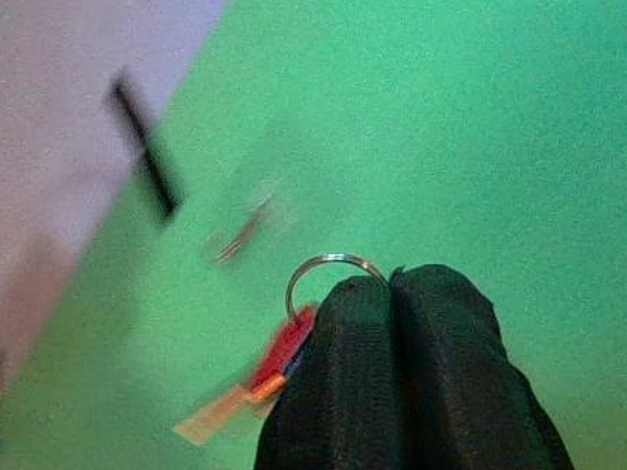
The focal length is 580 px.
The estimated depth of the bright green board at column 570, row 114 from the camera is 12.8cm.
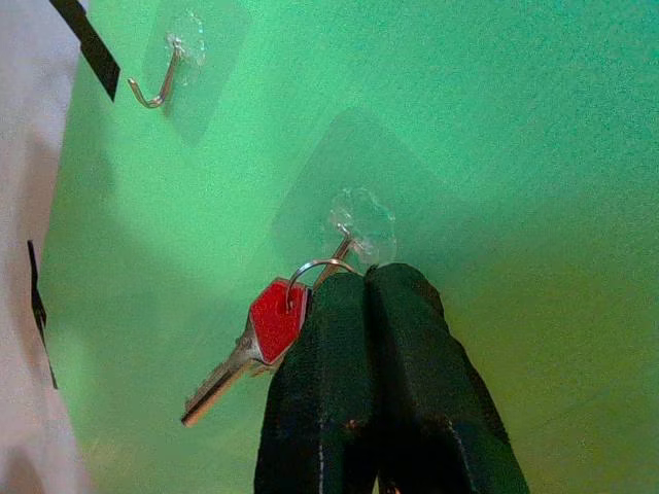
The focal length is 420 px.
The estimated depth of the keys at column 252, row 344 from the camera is 10.0cm.
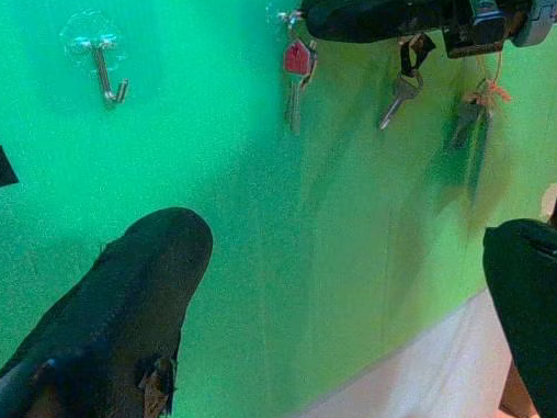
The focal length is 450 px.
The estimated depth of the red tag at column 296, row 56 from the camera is 23.9cm.
